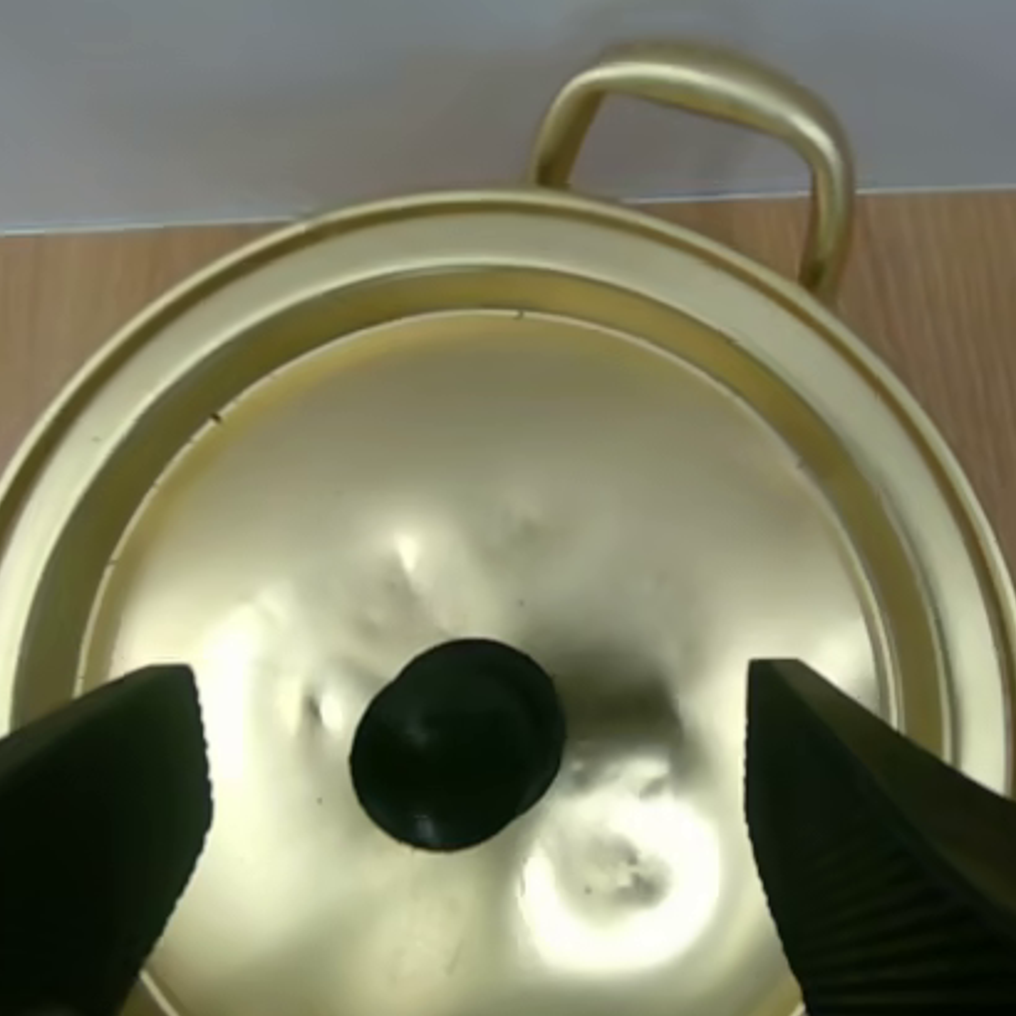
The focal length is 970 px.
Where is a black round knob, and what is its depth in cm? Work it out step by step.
Location: (457, 744)
Opposite edges: (379, 825), (537, 668)
Size in the image = sqrt((537 - 379)^2 + (825 - 668)^2) = 223 px
True size: about 3.1 cm
Distance from the camera = focal length * true size / size in the image = 970 * 3.1 / 223 = 13.5 cm
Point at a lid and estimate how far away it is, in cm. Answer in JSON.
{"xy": [529, 422], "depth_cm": 15.8}
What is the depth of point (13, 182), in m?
0.218
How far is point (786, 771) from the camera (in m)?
0.104
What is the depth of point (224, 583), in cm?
15.8
